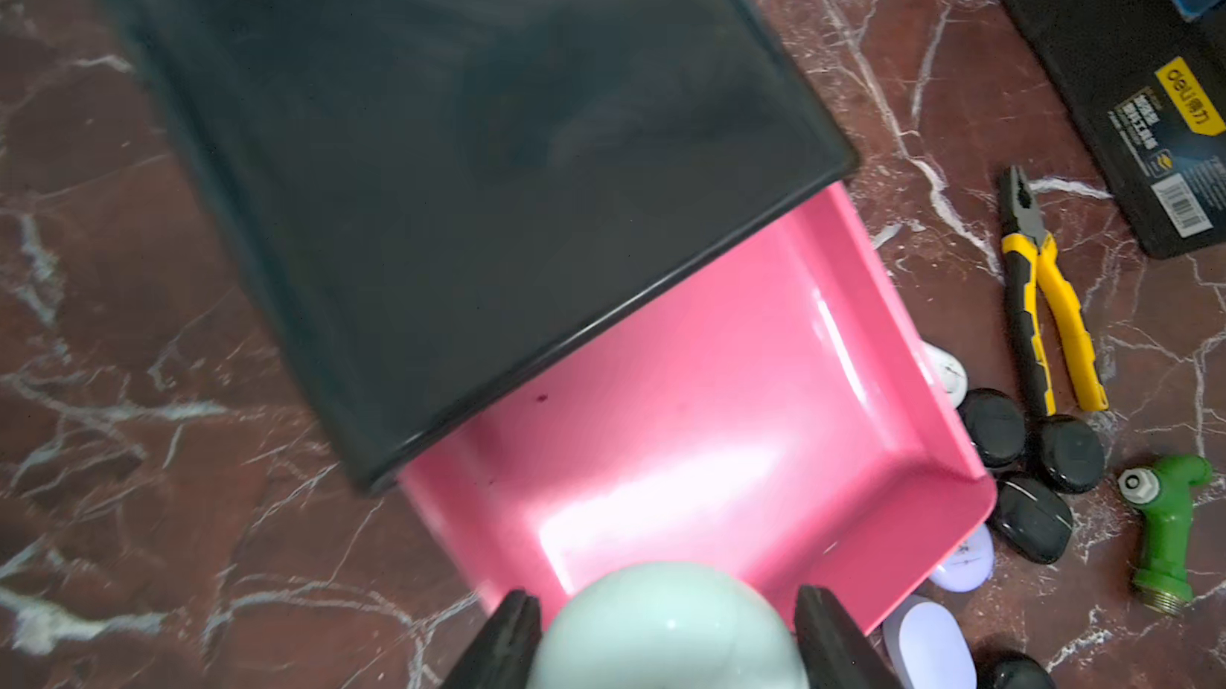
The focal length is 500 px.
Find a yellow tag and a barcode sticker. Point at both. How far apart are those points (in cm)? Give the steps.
Yellow tag: at (1189, 106), depth ≈ 33.8 cm
Barcode sticker: at (1183, 204), depth ≈ 36.2 cm
Difference across the image ≈ 6.0 cm
Depth difference = 36.2 − 33.8 = 2.4 cm
Straight-line distance = √(difference across the image² + depth difference²) = √(6.0² + 2.4²) = 6.5 cm
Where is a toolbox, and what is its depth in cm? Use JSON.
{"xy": [1073, 21], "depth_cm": 38.3}
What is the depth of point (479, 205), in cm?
14.2
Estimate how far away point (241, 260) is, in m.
0.14
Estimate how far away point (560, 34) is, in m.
0.16
